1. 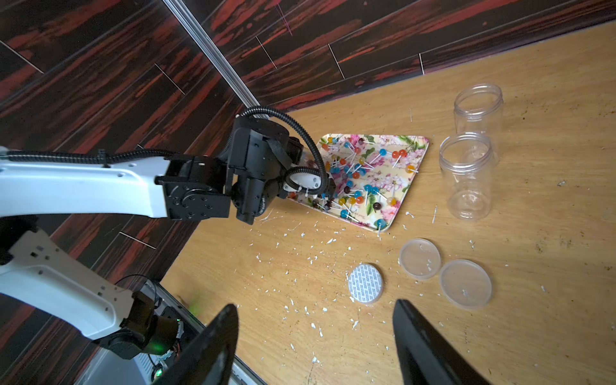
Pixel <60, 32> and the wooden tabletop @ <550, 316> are 106.8cm apart.
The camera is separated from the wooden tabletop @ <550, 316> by 22.4cm.
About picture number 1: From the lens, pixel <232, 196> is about 29.4cm away.
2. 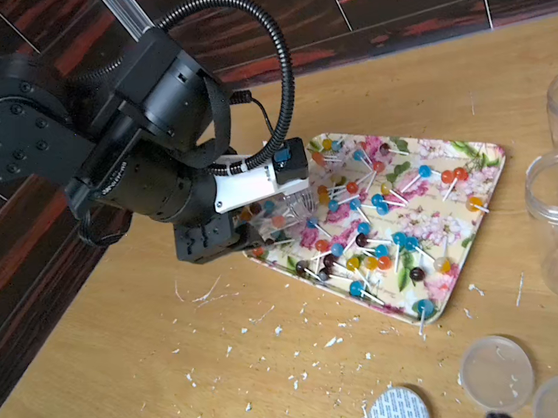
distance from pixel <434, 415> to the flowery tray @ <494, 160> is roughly 25.8cm
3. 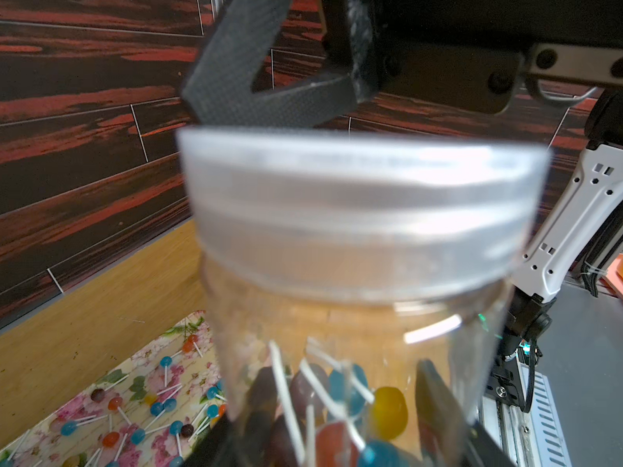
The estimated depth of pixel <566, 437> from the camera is 32.7cm.
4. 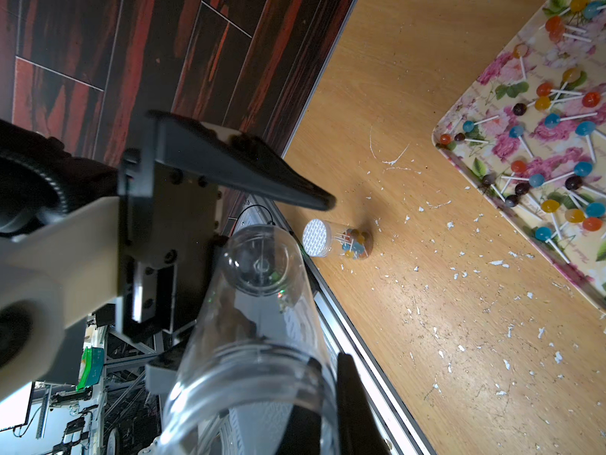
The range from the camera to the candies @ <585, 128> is 24.5cm.
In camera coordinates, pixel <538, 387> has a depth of 25.7cm.
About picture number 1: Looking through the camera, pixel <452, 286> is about 27.9cm away.
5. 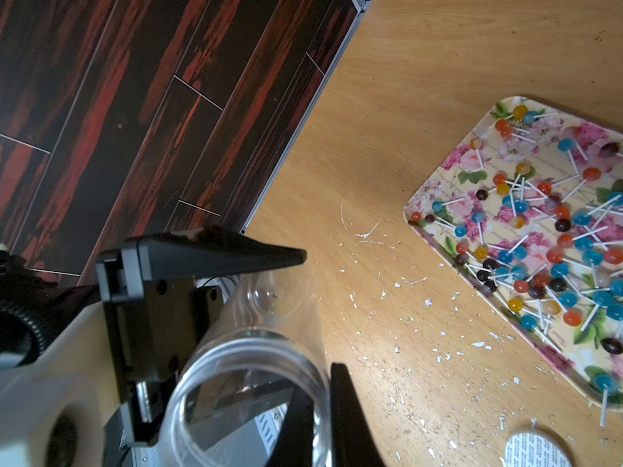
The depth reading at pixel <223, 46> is 55.1cm.
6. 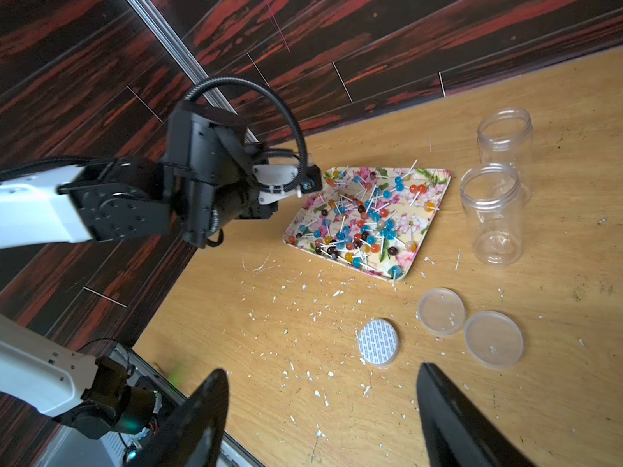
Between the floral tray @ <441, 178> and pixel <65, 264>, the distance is 85.1cm.
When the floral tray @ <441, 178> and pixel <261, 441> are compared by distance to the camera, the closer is pixel <261, 441>.
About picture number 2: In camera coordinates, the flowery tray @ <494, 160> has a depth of 42.7cm.
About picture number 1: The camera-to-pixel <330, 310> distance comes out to 34.6cm.
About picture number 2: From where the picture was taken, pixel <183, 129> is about 33.1cm away.
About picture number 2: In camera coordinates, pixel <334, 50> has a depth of 75.5cm.
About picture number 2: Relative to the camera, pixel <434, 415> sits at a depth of 32.3cm.
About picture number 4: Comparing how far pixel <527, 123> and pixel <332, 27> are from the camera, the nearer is pixel <527, 123>.
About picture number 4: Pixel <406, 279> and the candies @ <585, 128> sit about 26.2cm from each other.
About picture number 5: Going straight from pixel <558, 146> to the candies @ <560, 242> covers 11.4cm.
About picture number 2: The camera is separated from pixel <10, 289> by 76.9cm.
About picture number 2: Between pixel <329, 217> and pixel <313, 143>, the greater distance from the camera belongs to pixel <313, 143>.
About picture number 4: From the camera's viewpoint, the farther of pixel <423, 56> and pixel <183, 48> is pixel <183, 48>.
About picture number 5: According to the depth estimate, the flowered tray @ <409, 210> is 40.7cm from the camera.
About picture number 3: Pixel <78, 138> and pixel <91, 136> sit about 1.8cm from each other.
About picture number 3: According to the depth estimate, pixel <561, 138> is 49.7cm from the camera.
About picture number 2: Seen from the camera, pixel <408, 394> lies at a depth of 33.3cm.
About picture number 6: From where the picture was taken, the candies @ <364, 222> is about 48.0cm away.
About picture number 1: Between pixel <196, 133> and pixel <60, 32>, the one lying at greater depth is pixel <196, 133>.
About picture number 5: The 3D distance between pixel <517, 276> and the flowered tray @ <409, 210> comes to 15.8cm.
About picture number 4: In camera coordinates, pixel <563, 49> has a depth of 27.0cm.
